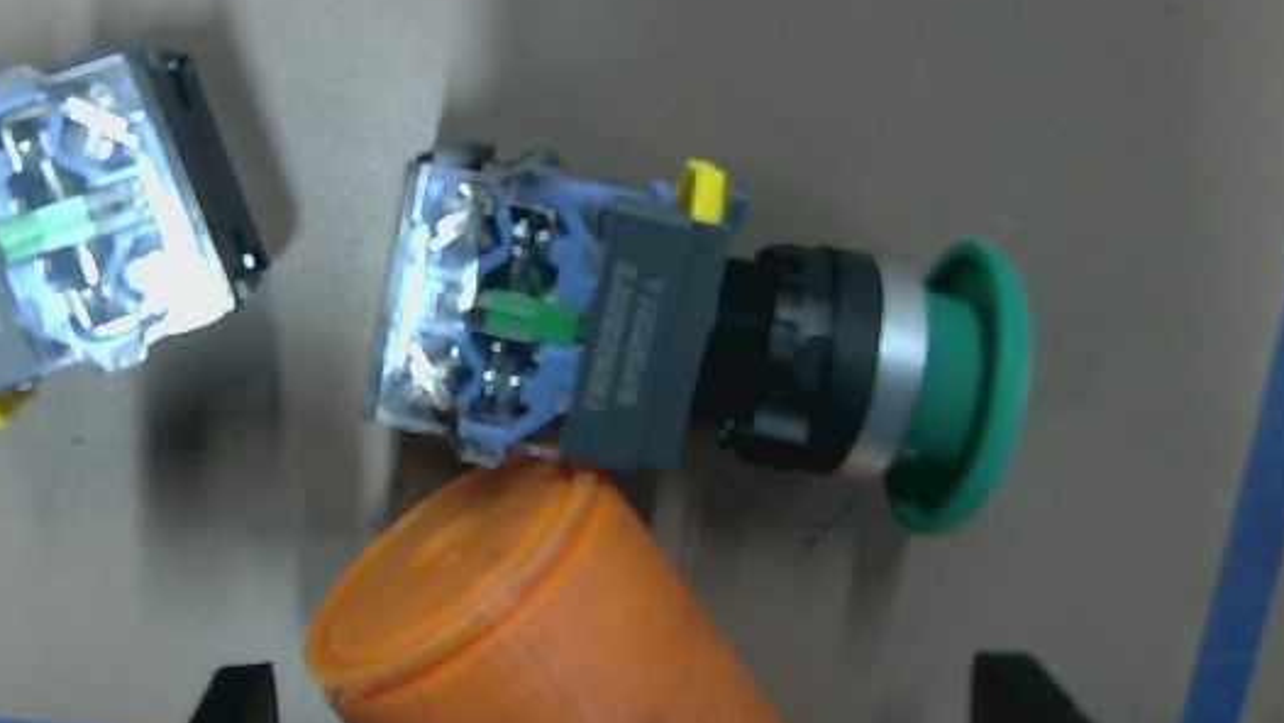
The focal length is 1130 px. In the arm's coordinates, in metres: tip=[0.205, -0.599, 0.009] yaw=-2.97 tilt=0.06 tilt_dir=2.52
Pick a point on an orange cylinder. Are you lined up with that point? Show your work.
Orange cylinder: pixel (528, 665)
Going straight down, the gripper lands at: (614, 683)
Error right in the picture ~ -0.013 m
Error up in the picture ~ 0.018 m
Picture right, in the arm's axes = (cos(yaw), sin(yaw)) = (cos(-2.97), sin(-2.97)) = (-0.985, -0.171)
Picture up, in the arm's axes = (-sin(yaw), cos(yaw)) = (0.171, -0.985)
Move = error right * picture right + error up * picture up = -0.013 * (-0.985, -0.171) + 0.018 * (0.171, -0.985) = (0.016, -0.016) m
New position = tip + move = (0.205, -0.599) + (0.016, -0.016) = (0.221, -0.615) m
Distance to move = sqrt(0.016**2 + (-0.016)**2) = 0.023 m
Lined up (within 0.02 m)? 0.023 >= 0.02, so no
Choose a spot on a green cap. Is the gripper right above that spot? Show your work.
Green cap: pixel (972, 401)
Going straight down, the gripper lands at: (614, 683)
Error right in the picture ~ 0.043 m
Error up in the picture ~ 0.043 m
Picture right, in the arm's axes = (cos(yaw), sin(yaw)) = (cos(-2.97), sin(-2.97)) = (-0.985, -0.171)
Picture up, in the arm's axes = (-sin(yaw), cos(yaw)) = (0.171, -0.985)
Move = error right * picture right + error up * picture up = 0.043 * (-0.985, -0.171) + 0.043 * (0.171, -0.985) = (-0.035, -0.050) m
New position = tip + move = (0.205, -0.599) + (-0.035, -0.050) = (0.170, -0.649) m
Distance to move = sqrt((-0.035)**2 + (-0.050)**2) = 0.061 m
Lined up (within 0.02 m)? 0.061 >= 0.02, so no
